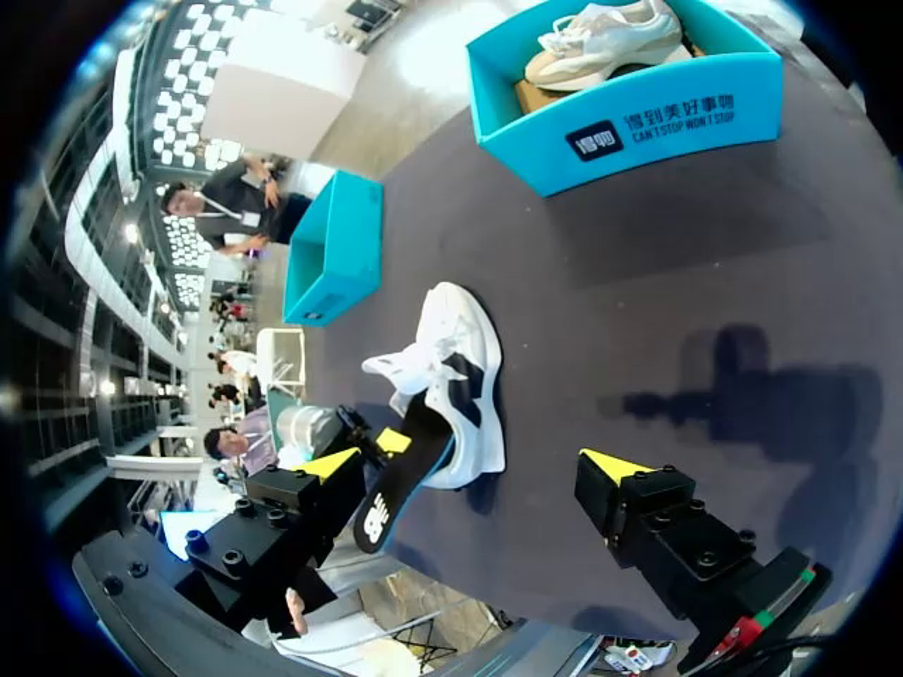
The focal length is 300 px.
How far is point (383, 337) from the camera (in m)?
0.609
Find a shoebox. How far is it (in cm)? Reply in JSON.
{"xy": [336, 239], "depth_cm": 55.4}
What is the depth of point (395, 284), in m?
0.588
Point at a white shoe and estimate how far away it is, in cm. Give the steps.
Location: (453, 360)
Endpoints: (417, 327), (494, 472)
Apparent size = sqrt((494 - 417)^2 + (472 - 327)^2) = 164 px
Physical size: about 22.8 cm
Depth = focal length * physical size / apparent size = 300 * 22.8 / 164 = 41.7 cm
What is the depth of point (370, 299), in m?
0.657
